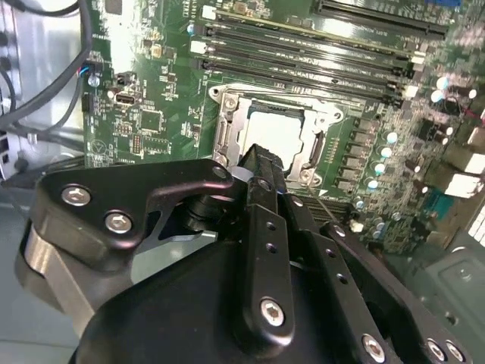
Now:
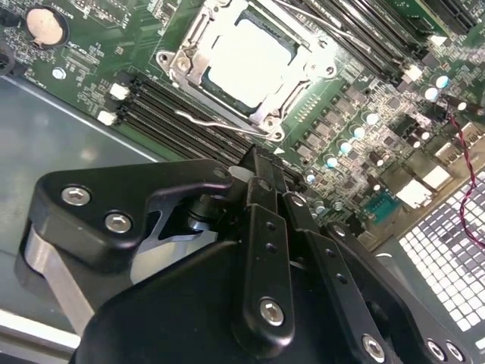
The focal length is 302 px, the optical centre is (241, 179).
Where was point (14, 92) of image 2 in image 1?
hidden
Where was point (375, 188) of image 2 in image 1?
[423, 191]
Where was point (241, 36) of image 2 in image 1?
[256, 124]
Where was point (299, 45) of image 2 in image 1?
[303, 110]
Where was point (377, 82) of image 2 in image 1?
[383, 106]
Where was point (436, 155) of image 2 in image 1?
[468, 143]
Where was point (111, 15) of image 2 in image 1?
[159, 149]
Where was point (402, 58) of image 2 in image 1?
[394, 82]
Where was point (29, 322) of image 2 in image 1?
out of view
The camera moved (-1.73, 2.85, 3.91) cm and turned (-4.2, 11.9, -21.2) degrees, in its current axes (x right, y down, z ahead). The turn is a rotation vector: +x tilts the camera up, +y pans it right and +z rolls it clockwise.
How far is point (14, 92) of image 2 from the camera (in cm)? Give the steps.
Same point in image 1: hidden, so can't triangulate
Estimated depth ≈ 19.2 cm
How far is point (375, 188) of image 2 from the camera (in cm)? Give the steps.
Same point in image 1: (423, 191)
Lens distortion: small
Without the rotation = (423, 191) rotated by (4.2, -11.9, 21.2) degrees = (336, 217)
Parallax in x = 336 - 375 = -39 px
Pixels from centre = 336 - 241 = 95 px
Depth = (focal length × move right - pixels from centre × move ahead) / parallax = (302 × (-1.73) - 95 × 3.91) / (-39) = (-522.46 - 371.45) / (-39) = -893.91 / (-39) = 22.9 cm
